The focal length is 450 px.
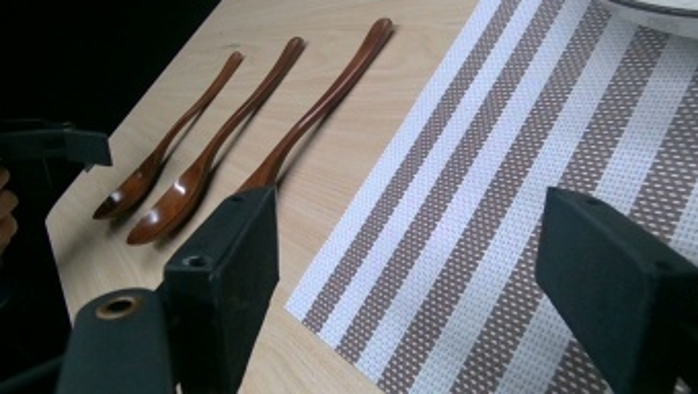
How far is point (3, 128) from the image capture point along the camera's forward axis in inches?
13.37

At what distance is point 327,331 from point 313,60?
20.1cm

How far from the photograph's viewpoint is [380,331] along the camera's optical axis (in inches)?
5.83

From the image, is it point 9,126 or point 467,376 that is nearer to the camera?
point 467,376

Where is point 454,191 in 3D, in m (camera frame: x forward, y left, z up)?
(0.160, -0.038, 0.002)

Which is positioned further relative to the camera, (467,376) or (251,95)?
(251,95)

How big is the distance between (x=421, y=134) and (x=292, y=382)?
10.9cm

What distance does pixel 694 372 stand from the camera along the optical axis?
0.197ft

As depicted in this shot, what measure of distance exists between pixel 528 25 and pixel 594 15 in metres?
0.03

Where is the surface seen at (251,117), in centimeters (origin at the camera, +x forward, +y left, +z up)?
(31.7, 6.9, 5.6)

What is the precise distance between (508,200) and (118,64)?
3.366ft

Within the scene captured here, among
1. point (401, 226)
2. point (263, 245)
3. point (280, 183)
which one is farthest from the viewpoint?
point (280, 183)

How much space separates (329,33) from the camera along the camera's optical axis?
0.31 meters

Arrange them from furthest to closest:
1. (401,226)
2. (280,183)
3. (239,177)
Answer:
1. (239,177)
2. (280,183)
3. (401,226)

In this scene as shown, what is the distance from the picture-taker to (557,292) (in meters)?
0.09

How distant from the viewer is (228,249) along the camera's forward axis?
0.07 m

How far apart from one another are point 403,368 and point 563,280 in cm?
6.5

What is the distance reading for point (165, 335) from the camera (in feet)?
0.20

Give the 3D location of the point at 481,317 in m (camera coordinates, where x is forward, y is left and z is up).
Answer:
(0.129, -0.038, -0.035)

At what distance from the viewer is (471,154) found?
16.4cm

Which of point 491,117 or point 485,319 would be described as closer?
point 485,319

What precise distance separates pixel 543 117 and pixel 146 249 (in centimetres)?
26.0

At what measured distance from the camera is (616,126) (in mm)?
133
